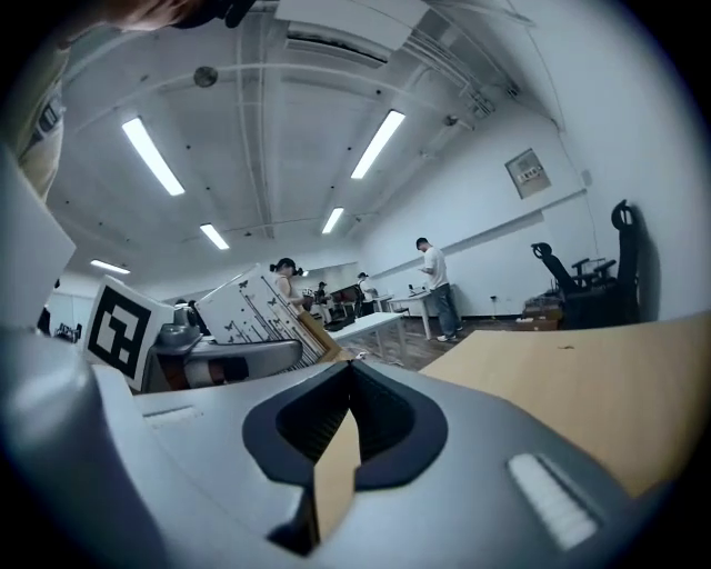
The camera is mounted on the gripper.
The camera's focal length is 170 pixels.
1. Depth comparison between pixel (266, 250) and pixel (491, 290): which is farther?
Pixel (266, 250)
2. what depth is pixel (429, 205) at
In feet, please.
9.4 feet
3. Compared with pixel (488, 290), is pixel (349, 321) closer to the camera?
Yes
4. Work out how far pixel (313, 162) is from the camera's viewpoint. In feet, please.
8.2 feet
